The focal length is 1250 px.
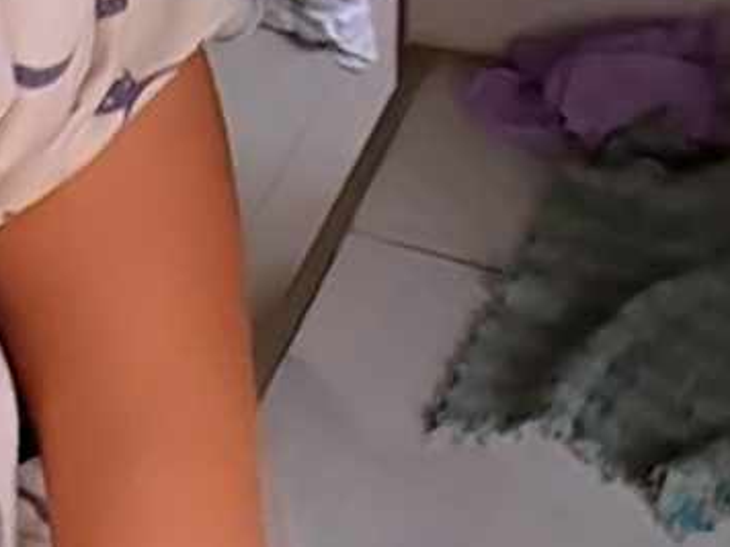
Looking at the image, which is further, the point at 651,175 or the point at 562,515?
the point at 651,175

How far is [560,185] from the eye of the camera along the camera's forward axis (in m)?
0.605

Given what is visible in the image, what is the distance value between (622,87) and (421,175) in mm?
107

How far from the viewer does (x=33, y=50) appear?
0.876 ft

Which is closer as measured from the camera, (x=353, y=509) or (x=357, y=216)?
(x=353, y=509)

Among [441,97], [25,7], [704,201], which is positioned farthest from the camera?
[441,97]

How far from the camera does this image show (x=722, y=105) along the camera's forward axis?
25.03 inches

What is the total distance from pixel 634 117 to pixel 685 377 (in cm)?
14.2

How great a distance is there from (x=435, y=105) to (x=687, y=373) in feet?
0.653

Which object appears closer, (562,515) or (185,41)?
(185,41)

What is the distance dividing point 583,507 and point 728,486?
0.192 feet

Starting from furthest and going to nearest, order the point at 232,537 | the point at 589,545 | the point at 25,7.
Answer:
the point at 589,545 > the point at 232,537 > the point at 25,7

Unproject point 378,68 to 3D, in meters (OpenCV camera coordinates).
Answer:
(0.019, -0.290, 1.761)

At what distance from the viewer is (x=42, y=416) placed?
0.319m

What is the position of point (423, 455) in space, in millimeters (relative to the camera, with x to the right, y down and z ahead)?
(24, 76, 529)

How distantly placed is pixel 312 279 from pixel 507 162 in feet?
0.370

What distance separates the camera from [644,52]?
2.009 feet

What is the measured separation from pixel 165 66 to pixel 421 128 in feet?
1.087

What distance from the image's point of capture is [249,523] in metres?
0.321

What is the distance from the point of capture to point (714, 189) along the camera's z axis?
593mm

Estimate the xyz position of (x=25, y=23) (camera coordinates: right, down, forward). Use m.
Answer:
(-0.072, -0.053, 0.262)

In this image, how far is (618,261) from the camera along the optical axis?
0.588 meters

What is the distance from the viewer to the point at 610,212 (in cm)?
59.8
